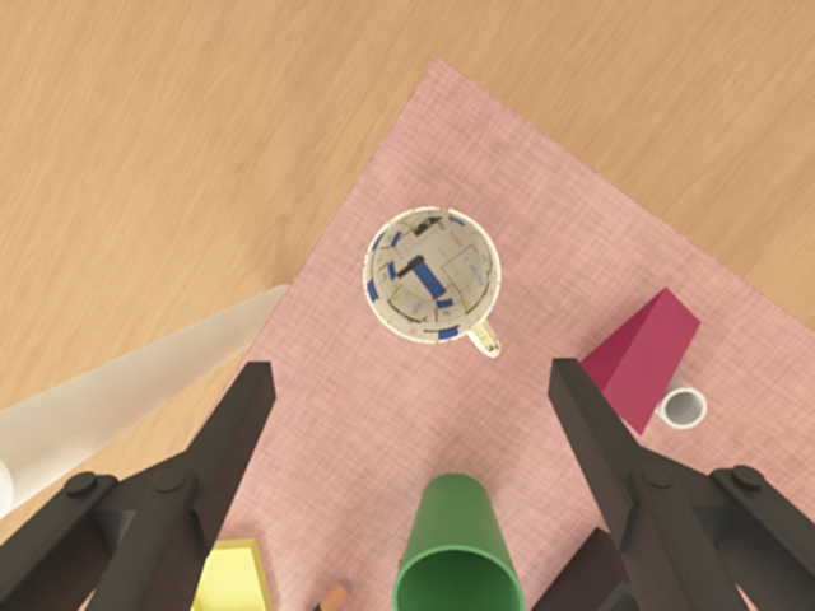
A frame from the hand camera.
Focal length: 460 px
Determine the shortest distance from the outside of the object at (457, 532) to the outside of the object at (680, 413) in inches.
5.7in
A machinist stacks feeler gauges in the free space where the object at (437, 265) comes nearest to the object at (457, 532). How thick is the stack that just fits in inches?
4.7in
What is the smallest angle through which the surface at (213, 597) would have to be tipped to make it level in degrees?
0 degrees
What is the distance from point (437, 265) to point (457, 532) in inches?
7.4in
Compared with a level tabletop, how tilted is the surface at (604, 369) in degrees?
90 degrees
